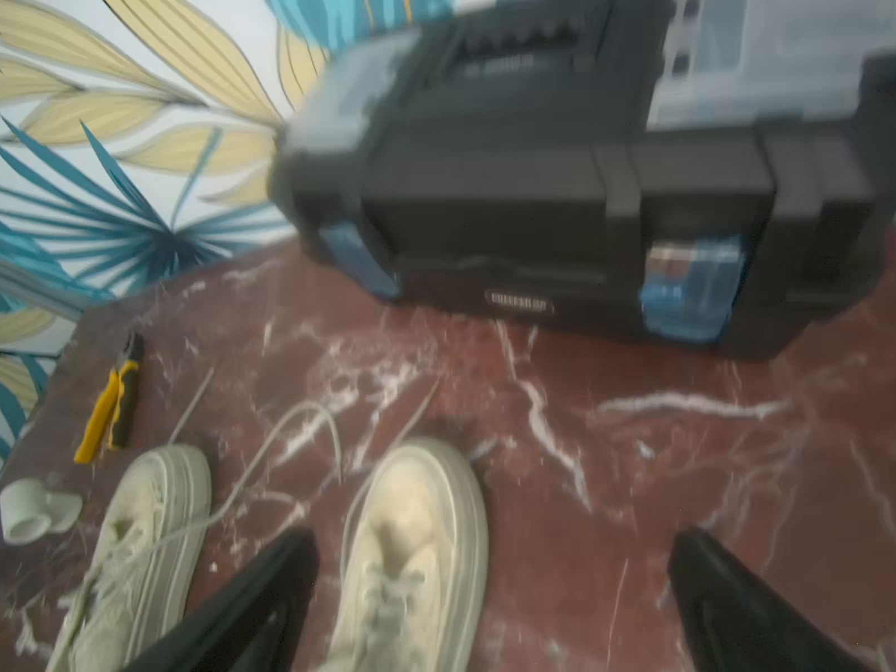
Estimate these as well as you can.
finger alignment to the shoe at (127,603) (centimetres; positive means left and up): (+30.8, -24.7)
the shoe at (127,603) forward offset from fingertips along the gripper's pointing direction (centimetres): 12.4
